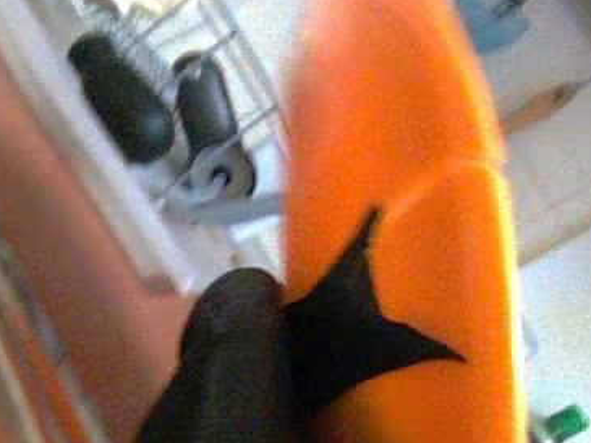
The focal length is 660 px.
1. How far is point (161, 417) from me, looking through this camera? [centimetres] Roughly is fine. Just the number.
6
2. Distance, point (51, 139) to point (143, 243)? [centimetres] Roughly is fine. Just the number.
8
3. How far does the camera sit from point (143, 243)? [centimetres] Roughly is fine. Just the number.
37
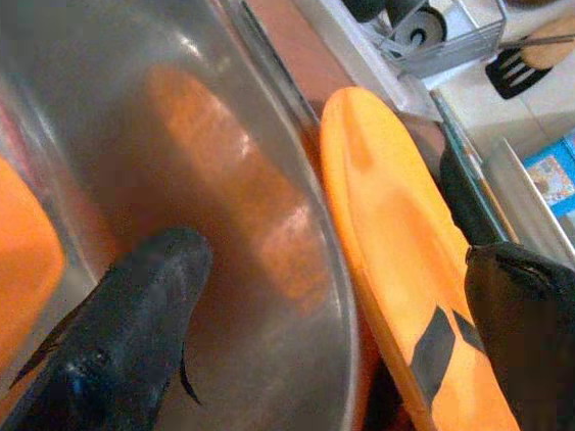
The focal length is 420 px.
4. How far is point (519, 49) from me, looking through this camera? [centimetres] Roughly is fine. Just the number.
64
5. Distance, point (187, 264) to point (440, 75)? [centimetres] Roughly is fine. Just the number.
57
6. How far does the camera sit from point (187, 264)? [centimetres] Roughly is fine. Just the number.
9
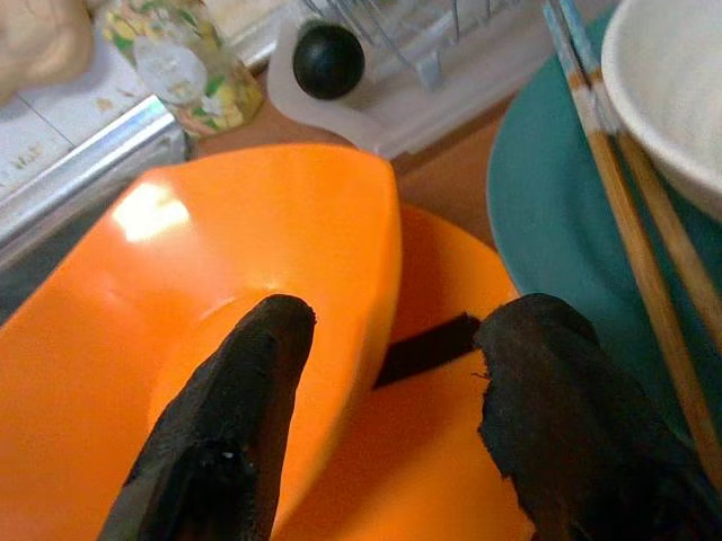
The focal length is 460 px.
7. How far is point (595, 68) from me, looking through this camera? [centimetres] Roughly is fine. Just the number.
17
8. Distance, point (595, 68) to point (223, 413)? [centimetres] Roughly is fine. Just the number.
18
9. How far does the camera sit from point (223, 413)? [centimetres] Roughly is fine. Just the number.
6
